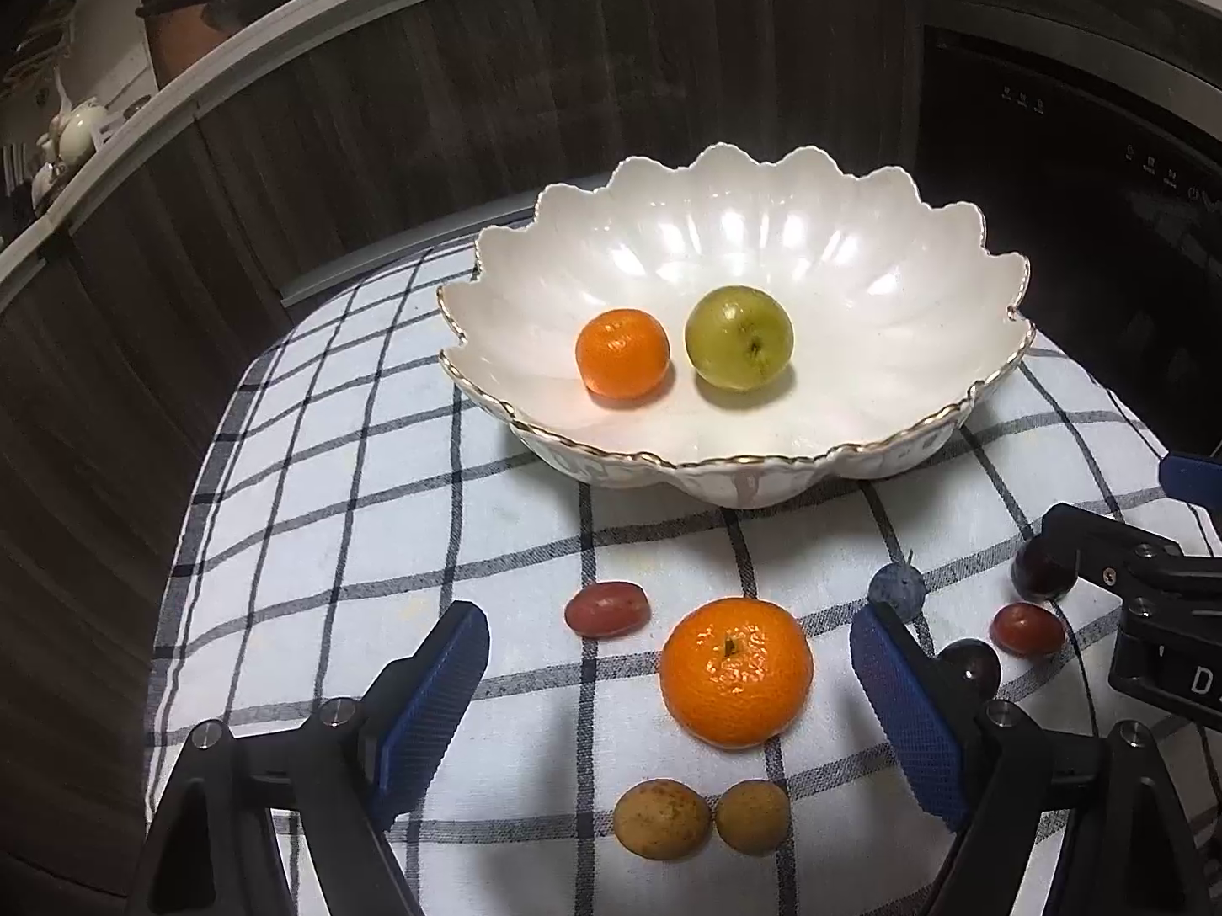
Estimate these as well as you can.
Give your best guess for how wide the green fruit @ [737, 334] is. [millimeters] Approx. 46 mm.
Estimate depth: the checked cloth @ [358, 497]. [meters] Approx. 0.232 m.
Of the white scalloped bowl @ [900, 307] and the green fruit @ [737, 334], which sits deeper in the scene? The white scalloped bowl.
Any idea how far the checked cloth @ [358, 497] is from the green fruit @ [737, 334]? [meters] Approx. 0.203 m.
